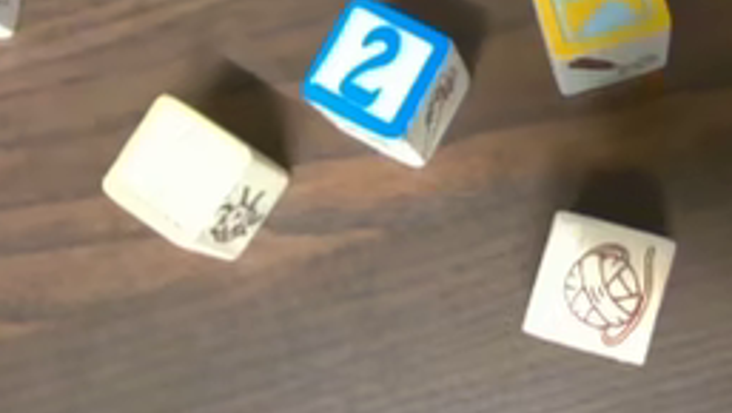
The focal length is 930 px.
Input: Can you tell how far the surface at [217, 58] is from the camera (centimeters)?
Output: 28.4cm
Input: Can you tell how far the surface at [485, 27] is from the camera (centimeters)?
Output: 26.5cm
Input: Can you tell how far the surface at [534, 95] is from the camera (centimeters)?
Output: 25.8cm
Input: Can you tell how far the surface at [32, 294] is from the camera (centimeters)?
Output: 28.6cm
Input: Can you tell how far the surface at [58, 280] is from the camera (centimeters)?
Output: 28.4cm
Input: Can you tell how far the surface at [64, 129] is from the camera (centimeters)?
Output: 29.3cm
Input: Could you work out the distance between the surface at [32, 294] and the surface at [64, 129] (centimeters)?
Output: 4.9cm
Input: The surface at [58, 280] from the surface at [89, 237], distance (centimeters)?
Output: 1.5cm
